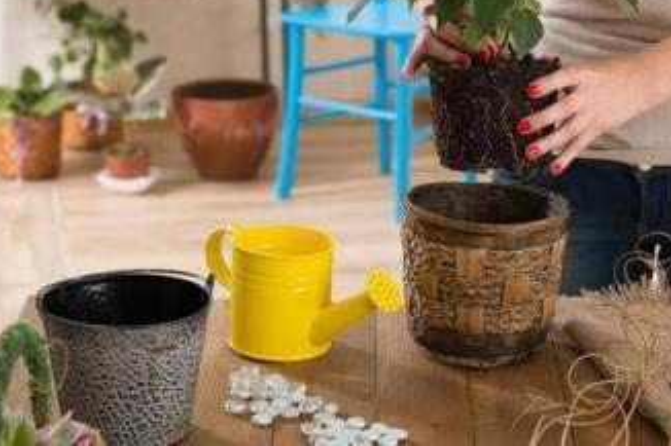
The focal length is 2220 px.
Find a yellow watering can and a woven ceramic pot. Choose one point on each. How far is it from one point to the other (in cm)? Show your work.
Yellow watering can: pixel (289, 290), depth ≈ 226.2 cm
Woven ceramic pot: pixel (482, 270), depth ≈ 221.0 cm
Offset in the image plane ≈ 19.9 cm
Depth offset = 226.2 - 221.0 = 5.2 cm
Distance = sqrt(offset in the image plane^2 + depth offset^2) = sqrt(19.9^2 + 5.2^2) = 20.6 cm
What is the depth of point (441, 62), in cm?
230.2
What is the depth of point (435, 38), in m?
2.34
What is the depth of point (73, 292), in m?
2.13
